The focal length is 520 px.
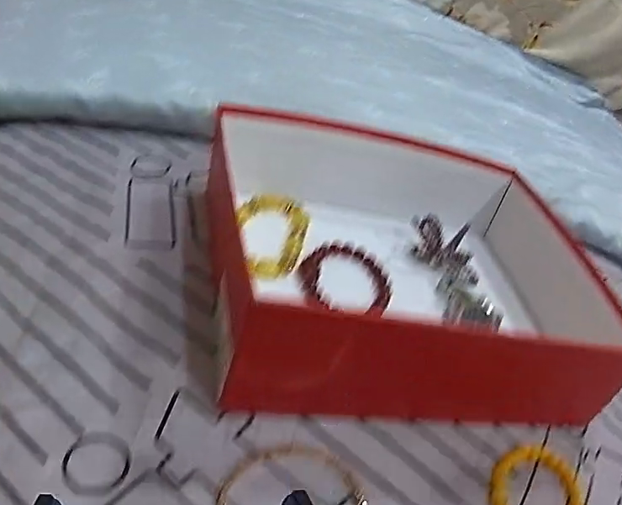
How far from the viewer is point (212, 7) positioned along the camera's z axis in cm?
68.1

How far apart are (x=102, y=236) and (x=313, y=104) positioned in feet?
0.756

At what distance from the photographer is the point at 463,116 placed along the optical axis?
561mm

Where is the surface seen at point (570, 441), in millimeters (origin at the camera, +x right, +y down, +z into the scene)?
(156, 95, 259)

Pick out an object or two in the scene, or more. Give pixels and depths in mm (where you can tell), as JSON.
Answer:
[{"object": "red box", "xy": [422, 369], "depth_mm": 205}, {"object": "dark red bead bracelet", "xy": [342, 276]}, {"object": "yellow bead bracelet", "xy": [272, 234]}]

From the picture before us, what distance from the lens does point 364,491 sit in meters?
0.197

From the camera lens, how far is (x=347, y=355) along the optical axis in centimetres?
19.2

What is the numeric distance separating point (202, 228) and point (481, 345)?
17.7cm

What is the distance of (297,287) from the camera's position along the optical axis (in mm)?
283

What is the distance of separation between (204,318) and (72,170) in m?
0.159

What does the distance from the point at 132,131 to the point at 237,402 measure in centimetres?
25.9

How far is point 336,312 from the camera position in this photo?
17.8 cm

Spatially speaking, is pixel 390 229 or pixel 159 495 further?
pixel 390 229

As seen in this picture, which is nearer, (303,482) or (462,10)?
(303,482)

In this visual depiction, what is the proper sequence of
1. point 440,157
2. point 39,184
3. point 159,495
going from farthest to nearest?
point 440,157 > point 39,184 > point 159,495

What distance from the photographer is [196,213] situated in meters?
0.317

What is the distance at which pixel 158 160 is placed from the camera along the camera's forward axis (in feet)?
1.169

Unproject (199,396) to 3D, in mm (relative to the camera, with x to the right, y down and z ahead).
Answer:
(-47, 61, 210)
